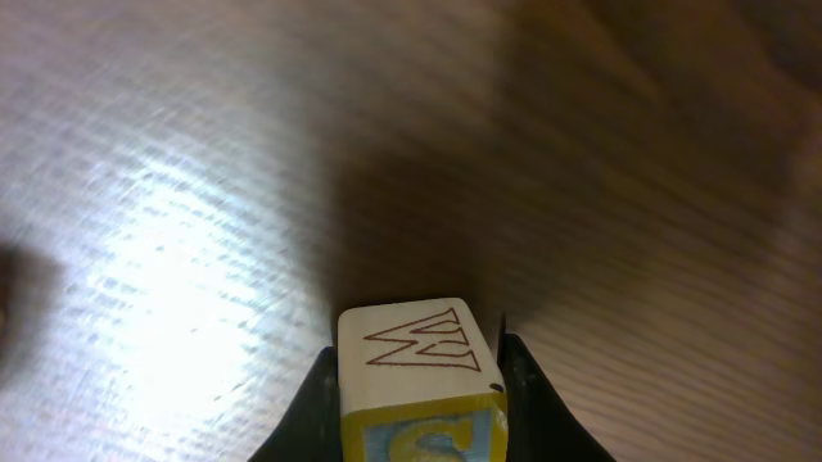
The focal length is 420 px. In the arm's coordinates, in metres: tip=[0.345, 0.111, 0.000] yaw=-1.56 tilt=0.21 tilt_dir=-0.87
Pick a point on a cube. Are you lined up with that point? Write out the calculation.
Cube: pixel (424, 403)
Where the gripper would land: (405, 381)
Error right in the picture ~ -0.001 m
Error up in the picture ~ 0.012 m, after correcting for the viewing angle (in raw pixels, the point is below the landing spot)
Picture right, in the arm's axes = (cos(yaw), sin(yaw)) = (cos(-1.56), sin(-1.56)) = (0.011, -1.000)
Picture up, in the arm's axes = (-sin(yaw), cos(yaw)) = (1.000, 0.011)
Move = error right * picture right + error up * picture up = -0.001 * (0.011, -1.000) + 0.012 * (1.000, 0.011) = (0.012, 0.001) m
New position = tip + move = (0.345, 0.111) + (0.012, 0.001) = (0.357, 0.112) m
Distance to move = sqrt(0.012**2 + 0.001**2) = 0.012 m
Lined up (within 0.02 m)? 0.012 < 0.02, so yes
